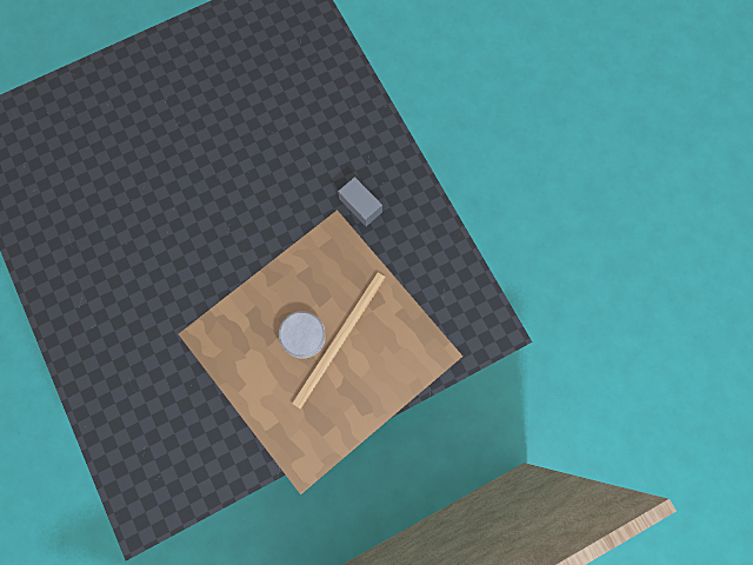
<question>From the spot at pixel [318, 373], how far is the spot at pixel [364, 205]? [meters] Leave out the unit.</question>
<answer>0.33</answer>
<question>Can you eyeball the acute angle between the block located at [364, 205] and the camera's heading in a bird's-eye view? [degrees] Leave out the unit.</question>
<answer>42</answer>
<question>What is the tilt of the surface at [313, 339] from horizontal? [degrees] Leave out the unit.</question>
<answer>1</answer>
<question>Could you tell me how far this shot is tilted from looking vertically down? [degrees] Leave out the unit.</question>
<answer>13</answer>
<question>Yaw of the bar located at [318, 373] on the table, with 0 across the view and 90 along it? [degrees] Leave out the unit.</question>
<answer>58</answer>
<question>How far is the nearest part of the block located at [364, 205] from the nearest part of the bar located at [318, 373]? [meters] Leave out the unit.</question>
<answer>0.10</answer>
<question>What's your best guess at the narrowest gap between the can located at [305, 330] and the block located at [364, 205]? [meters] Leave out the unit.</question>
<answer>0.20</answer>
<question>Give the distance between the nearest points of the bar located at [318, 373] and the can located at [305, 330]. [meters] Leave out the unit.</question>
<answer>0.01</answer>
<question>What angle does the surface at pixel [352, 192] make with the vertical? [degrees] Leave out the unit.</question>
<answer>90</answer>
